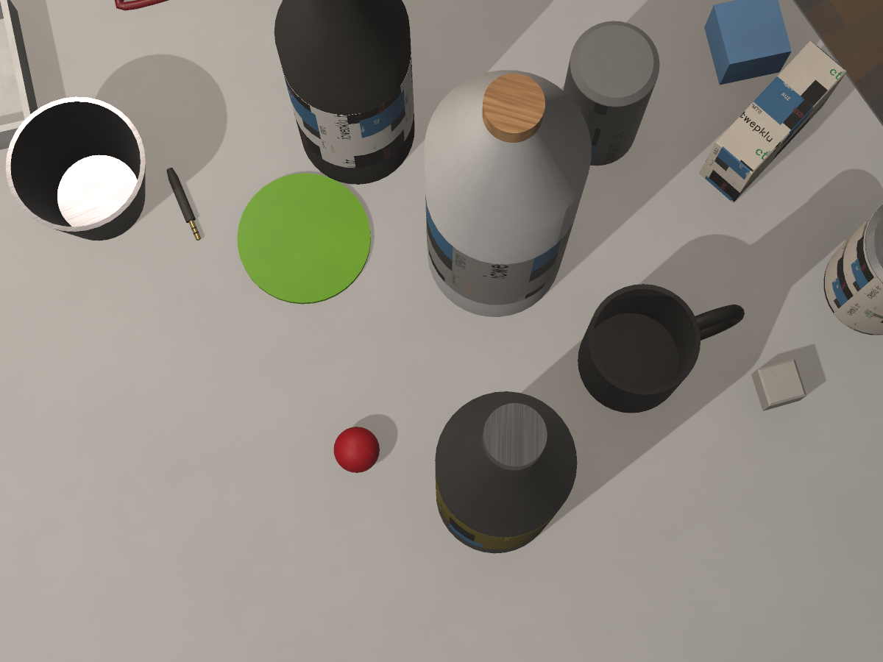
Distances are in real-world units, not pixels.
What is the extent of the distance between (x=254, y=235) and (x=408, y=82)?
0.571ft

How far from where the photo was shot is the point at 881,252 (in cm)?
101.6

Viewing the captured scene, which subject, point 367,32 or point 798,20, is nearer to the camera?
point 367,32

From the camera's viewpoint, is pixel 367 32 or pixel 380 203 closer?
pixel 367 32

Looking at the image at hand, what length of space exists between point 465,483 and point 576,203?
0.16m

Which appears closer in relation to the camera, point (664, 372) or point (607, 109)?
point (607, 109)

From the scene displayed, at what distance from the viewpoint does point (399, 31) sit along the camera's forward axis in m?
0.96

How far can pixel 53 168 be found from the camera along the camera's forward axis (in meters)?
1.13

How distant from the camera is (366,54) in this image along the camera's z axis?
3.100ft

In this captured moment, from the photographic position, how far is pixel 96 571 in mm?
1102

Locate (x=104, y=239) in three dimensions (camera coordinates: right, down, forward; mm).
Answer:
(-220, -60, 1137)

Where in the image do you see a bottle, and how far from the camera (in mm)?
(502,189), 880 mm

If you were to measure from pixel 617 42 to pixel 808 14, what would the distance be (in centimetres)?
119.4

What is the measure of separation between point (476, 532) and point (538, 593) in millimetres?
151

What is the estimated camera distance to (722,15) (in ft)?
3.70

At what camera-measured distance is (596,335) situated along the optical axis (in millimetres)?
1126

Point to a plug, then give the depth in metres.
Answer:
(182, 201), 1.140 metres

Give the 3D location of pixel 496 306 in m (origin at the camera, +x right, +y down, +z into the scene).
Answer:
(0.035, -0.016, 1.098)

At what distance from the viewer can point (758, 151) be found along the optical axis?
1.08m
